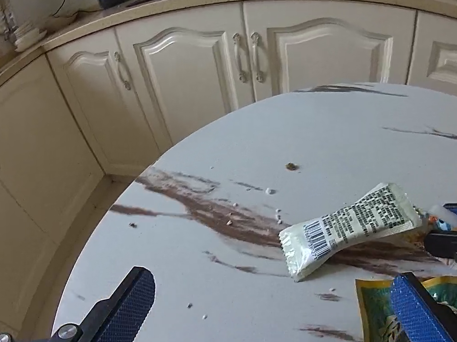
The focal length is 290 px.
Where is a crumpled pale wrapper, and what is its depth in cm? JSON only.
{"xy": [347, 232], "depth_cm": 16.5}
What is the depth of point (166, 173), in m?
0.247
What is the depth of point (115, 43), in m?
0.667
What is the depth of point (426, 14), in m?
0.468
